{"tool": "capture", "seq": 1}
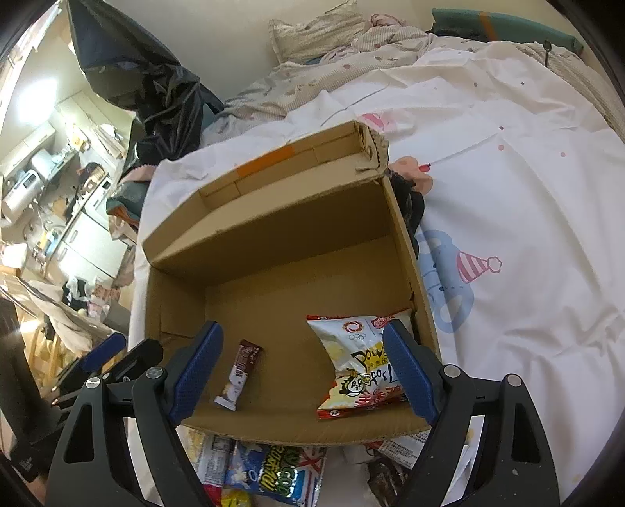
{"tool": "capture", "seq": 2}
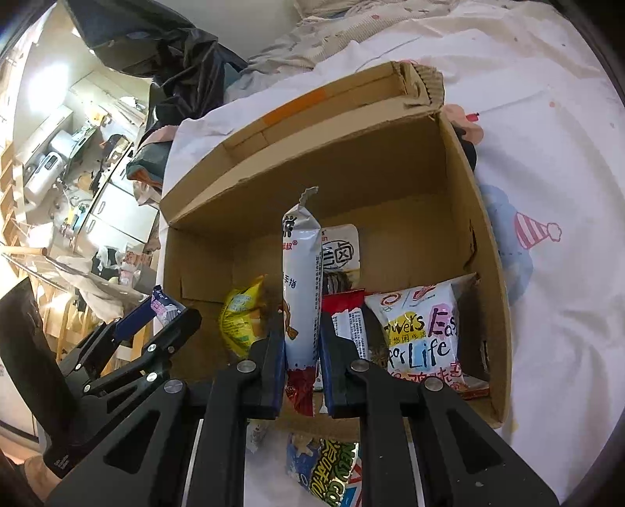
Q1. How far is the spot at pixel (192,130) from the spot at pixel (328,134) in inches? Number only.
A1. 20.5

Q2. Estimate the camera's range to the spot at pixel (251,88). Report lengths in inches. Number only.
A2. 26.3

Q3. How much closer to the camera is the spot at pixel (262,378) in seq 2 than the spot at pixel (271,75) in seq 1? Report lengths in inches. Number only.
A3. 35.6

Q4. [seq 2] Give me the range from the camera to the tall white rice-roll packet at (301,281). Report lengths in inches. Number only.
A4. 3.7

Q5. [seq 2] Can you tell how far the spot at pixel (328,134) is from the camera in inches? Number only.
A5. 6.3

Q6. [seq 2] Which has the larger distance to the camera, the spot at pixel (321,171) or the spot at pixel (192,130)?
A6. spot at pixel (192,130)

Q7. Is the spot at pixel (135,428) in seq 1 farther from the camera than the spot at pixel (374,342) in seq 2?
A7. yes

